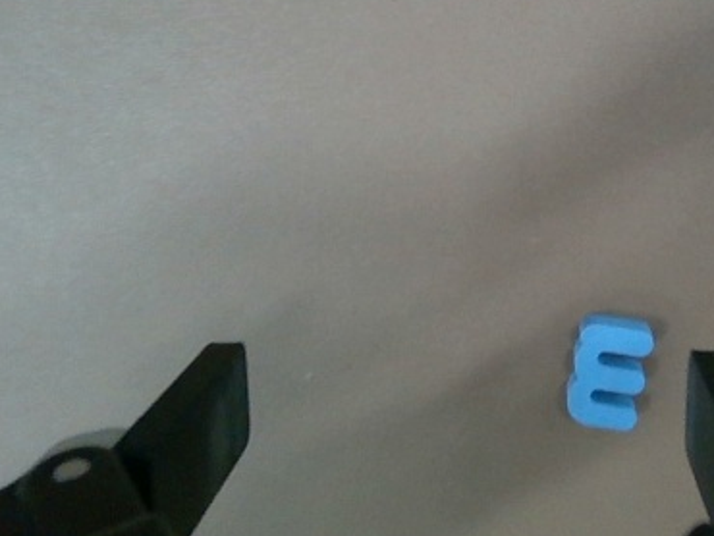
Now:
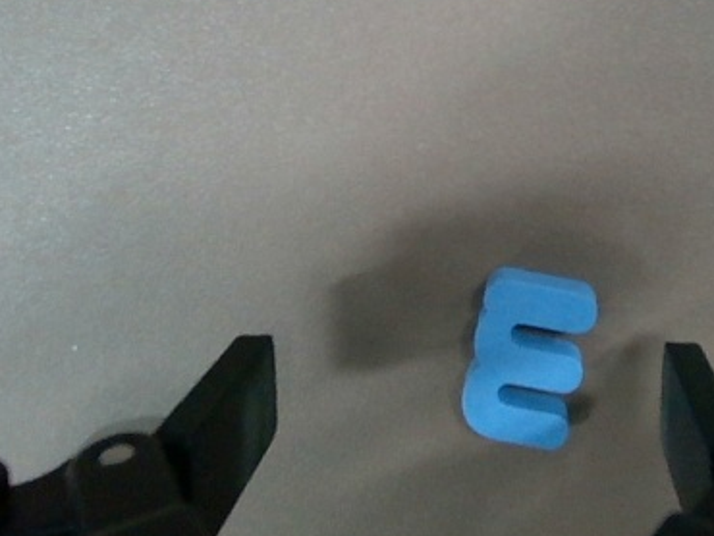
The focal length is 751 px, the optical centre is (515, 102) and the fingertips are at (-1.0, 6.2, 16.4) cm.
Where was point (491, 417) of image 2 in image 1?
[586, 411]
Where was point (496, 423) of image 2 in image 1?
[590, 415]
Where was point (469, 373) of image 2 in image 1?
[570, 383]
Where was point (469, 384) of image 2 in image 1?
[571, 391]
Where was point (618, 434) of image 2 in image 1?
[671, 420]
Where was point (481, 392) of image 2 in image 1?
[579, 396]
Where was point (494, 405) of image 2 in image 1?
[588, 404]
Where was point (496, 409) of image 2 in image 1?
[589, 406]
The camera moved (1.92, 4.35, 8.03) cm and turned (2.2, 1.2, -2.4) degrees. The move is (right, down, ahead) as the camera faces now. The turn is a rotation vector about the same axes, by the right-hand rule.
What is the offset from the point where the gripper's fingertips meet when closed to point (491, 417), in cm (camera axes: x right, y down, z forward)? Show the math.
In image 1: (586, 411)
Lens distortion: small
With the camera's turn undone = (586, 411) rotated by (-2.2, -1.2, 2.4) degrees = (557, 447)
Disparity in x = 557 - 491 = 66 px
Pixels from centre = 557 - 515 = 42 px
Depth = (focal length * move right - pixels from centre * move ahead) / disparity = (751 * 1.92 - 42 * 8.03) / 66 = (1441.92 - 337.26) / 66 = 1104.66 / 66 = 16.7 cm
Right of the camera = (x - centre x) * depth / focal length = (491 - 515) * 16.7 / 751 = -0.5 cm
Down from the camera = (y - centre y) * depth / focal length = (417 - 102) * 16.7 / 751 = 7.0 cm
From the fingertips = (right, down, depth) - fingertips = (-0.5, 7.0, 16.7) - (-1.0, 6.2, 16.4) = (0.5, 0.8, 0.3) cm
Between the fingers? yes
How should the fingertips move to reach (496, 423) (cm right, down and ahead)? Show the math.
In image 1: (590, 415)
Lens distortion: small
With the camera's turn undone = (590, 415) rotated by (-2.2, -1.2, 2.4) degrees = (561, 451)
Disparity in x = 561 - 496 = 65 px
Pixels from centre = 561 - 515 = 46 px
Depth = (focal length * move right - pixels from centre * move ahead) / disparity = (751 * 1.92 - 46 * 8.03) / 65 = (1441.92 - 369.38) / 65 = 1072.54 / 65 = 16.5 cm
Right of the camera = (x - centre x) * depth / focal length = (496 - 515) * 16.5 / 751 = -0.4 cm
Down from the camera = (y - centre y) * depth / focal length = (423 - 102) * 16.5 / 751 = 7.1 cm
From the fingertips = (right, down, depth) - fingertips = (-0.4, 7.1, 16.5) - (-1.0, 6.2, 16.4) = (0.6, 0.9, 0.1) cm
Between the fingers? yes
